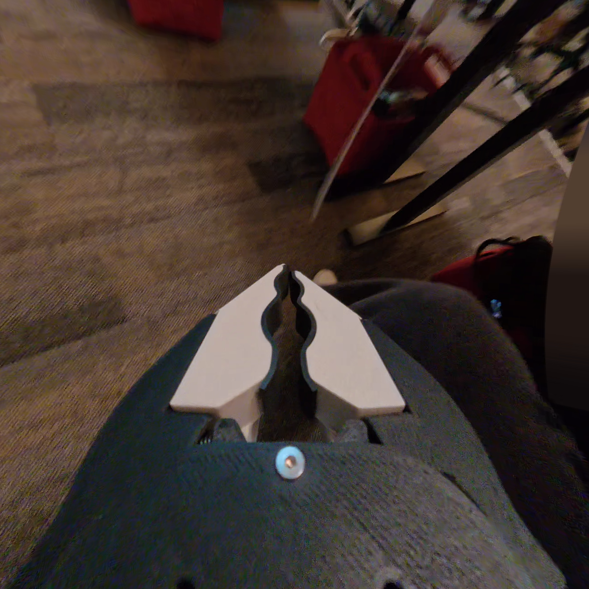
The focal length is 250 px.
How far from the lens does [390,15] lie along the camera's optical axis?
1.284 meters

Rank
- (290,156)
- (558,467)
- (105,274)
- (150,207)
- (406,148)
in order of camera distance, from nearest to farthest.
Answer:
(558,467) → (105,274) → (150,207) → (406,148) → (290,156)

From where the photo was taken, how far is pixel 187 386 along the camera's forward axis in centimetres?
6.9

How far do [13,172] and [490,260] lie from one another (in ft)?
4.345

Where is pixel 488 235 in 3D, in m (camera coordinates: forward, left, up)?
(1.205, -0.948, 0.290)

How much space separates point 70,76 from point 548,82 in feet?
9.528

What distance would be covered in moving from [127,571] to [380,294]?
0.950 feet

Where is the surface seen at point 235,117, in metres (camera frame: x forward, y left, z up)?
(0.885, 0.212, 0.632)

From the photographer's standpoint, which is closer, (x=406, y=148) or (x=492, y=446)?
(x=492, y=446)

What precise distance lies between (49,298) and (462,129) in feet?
6.394

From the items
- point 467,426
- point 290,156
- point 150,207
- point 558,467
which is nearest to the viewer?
point 467,426

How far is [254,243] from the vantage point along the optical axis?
0.792m

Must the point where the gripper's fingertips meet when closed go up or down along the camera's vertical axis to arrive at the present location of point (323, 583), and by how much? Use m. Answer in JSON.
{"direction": "down", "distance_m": 0.058}

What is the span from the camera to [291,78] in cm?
102.8

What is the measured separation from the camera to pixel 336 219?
921 mm

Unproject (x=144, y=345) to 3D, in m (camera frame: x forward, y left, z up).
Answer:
(0.629, 0.381, -0.129)

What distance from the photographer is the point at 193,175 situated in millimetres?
780

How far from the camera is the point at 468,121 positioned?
1.425 meters

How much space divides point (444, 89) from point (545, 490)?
0.918m

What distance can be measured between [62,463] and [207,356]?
737 mm

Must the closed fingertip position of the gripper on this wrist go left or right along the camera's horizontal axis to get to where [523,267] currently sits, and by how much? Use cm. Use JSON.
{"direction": "right", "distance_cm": 59.9}

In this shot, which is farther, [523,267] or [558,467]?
[523,267]

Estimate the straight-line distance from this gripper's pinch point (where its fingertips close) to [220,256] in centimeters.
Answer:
64.1

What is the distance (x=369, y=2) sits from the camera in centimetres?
125.4

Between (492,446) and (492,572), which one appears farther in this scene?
(492,446)

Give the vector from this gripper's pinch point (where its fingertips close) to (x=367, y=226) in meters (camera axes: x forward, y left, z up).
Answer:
(0.778, -0.274, 0.243)

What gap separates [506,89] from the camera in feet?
5.601
